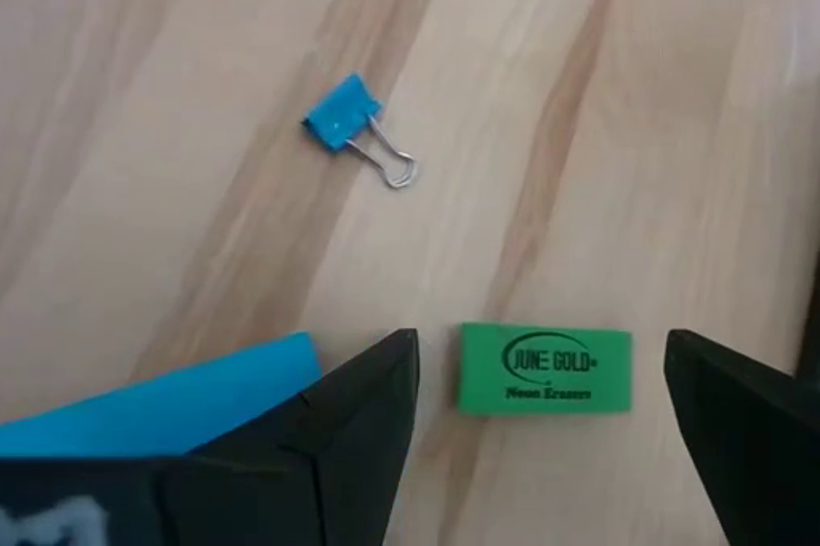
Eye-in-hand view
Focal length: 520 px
Report fingertip-to-green eraser range.
about 0.9 cm
What's the left-right separation from the fingertips to the blue binder clip?
3.9 cm to the left
how far ahead of the gripper tips is the blue binder clip along its axis
about 2.0 cm
